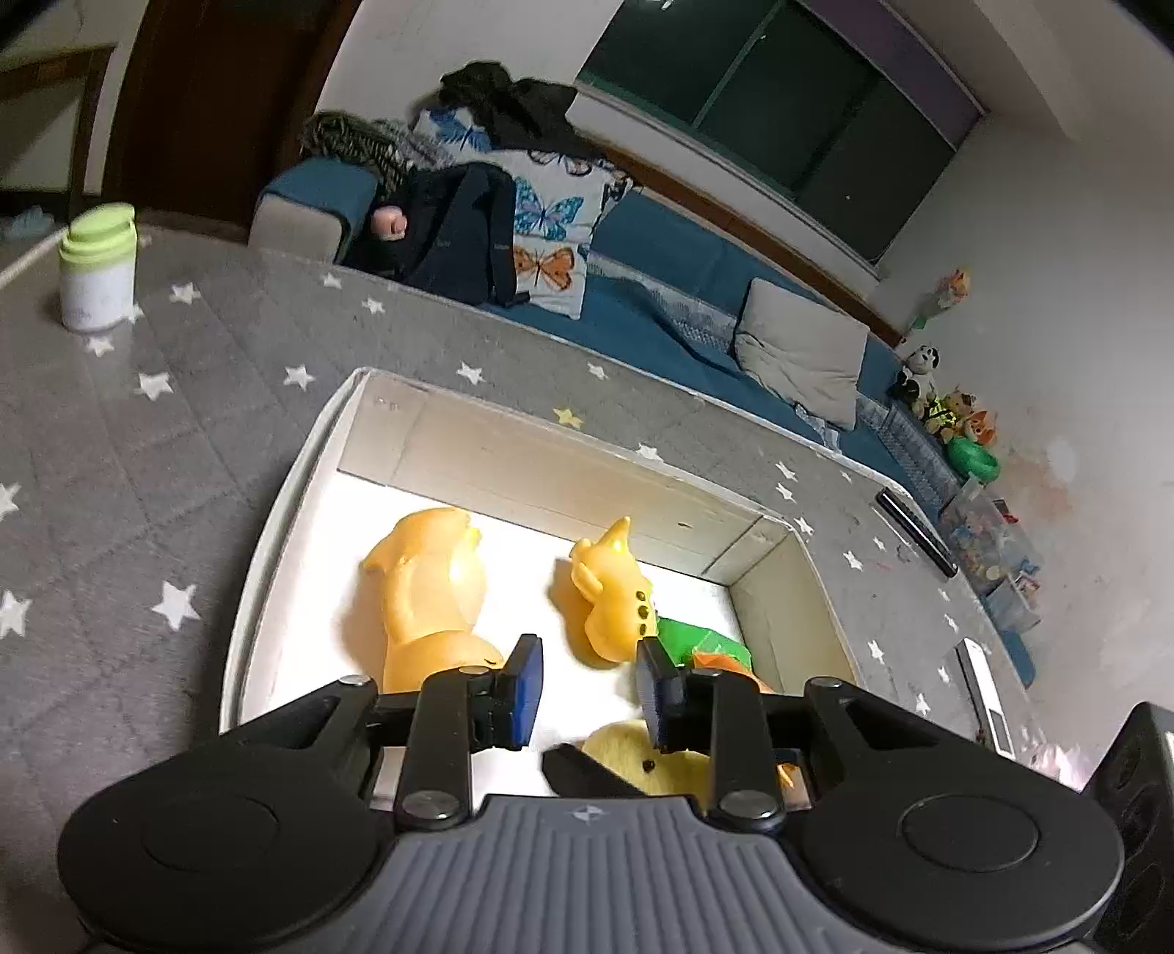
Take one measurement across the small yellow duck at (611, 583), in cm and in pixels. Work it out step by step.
Real size ≈ 6.6 cm
Opposite edges: (599, 538), (632, 659)
Apparent size = √((632 − 599)² + (659 − 538)²) = 125 px
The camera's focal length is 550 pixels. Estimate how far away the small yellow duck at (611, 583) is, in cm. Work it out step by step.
Distance from the camera = focal length × real size ÷ apparent size = 550 × 6.6 ÷ 125 = 29.0 cm
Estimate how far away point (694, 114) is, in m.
2.01
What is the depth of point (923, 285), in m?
2.31
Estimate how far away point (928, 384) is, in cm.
221.6
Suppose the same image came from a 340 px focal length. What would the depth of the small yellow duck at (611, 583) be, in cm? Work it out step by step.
Distance from the camera = focal length × real size ÷ apparent size = 340 × 6.6 ÷ 125 = 18.0 cm
